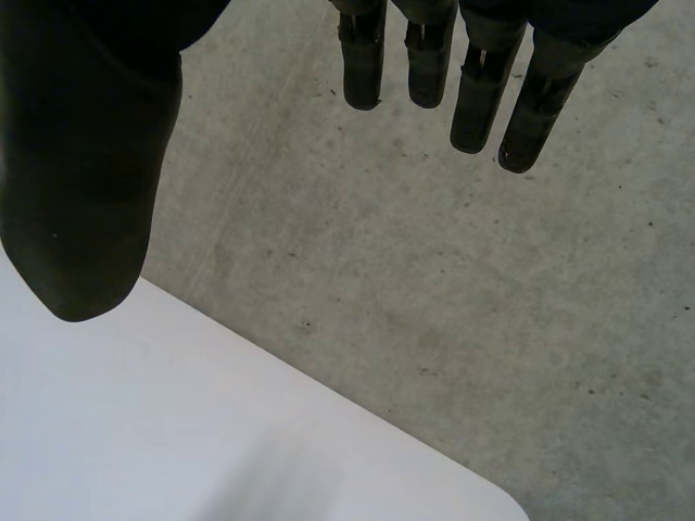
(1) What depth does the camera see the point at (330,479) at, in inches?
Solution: Approximately 20.6 inches.
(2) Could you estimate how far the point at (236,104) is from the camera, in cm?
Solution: Its depth is about 69.0 centimeters.
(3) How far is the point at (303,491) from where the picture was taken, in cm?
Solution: The camera is 48.5 centimeters from the point at (303,491).
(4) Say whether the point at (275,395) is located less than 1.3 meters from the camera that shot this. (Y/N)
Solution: Y
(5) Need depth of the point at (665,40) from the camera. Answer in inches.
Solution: The depth is 22.6 inches.
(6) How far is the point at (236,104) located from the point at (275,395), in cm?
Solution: Roughly 46.0 centimeters.
